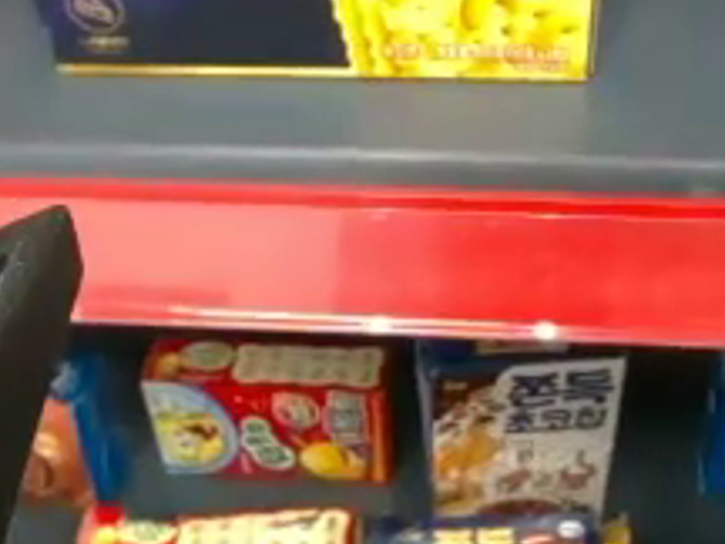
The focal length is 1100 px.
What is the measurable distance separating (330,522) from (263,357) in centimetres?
12.8

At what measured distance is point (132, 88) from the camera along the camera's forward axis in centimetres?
34.3

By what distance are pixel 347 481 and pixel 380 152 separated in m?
0.456

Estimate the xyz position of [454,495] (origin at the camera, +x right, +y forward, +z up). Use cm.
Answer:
(5.8, 67.1, -13.9)

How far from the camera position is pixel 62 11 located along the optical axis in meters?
0.339

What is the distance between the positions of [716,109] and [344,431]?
43.6cm

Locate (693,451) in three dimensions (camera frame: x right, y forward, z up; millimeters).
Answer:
(223, 719, -121)

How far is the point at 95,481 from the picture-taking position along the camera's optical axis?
0.722 m

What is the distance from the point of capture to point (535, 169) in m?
0.301

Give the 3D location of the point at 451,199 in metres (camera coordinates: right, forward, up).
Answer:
(0.025, 0.300, 0.019)

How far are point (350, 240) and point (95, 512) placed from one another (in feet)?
1.281

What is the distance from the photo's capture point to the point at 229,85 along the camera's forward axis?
34.0 centimetres

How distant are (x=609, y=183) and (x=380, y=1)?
0.278ft

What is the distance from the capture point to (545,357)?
23.12 inches

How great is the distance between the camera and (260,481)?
73.9 centimetres

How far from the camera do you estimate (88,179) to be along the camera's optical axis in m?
0.322

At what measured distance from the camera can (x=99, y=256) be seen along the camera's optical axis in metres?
0.326
